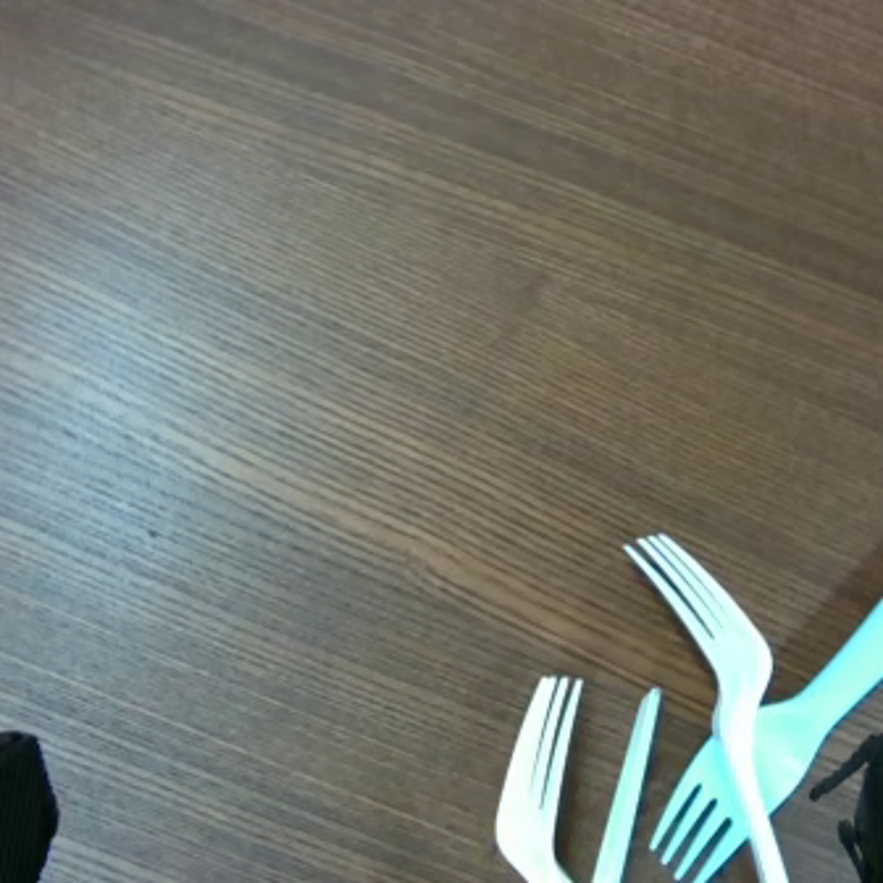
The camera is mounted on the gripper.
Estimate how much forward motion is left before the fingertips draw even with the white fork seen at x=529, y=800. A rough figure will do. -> 10 centimeters
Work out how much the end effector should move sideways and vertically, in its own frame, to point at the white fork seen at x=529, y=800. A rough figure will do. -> right by 2 centimeters, down by 11 centimeters
